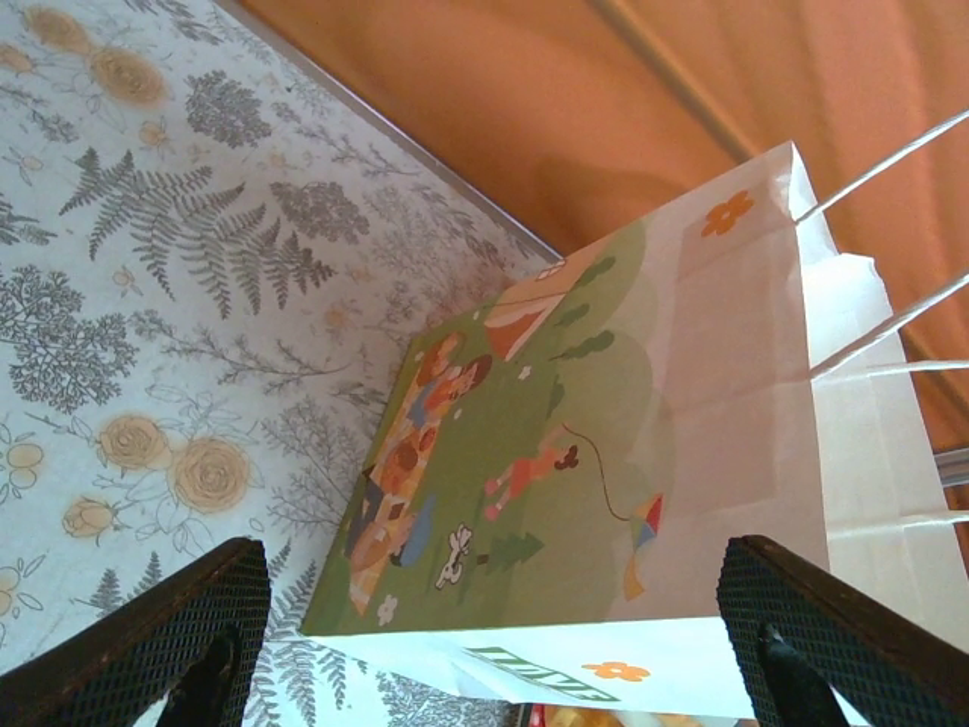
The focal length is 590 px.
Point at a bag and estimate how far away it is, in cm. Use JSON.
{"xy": [624, 415], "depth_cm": 21.6}
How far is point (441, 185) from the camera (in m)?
0.516
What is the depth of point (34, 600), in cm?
24.5
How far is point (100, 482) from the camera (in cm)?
27.6
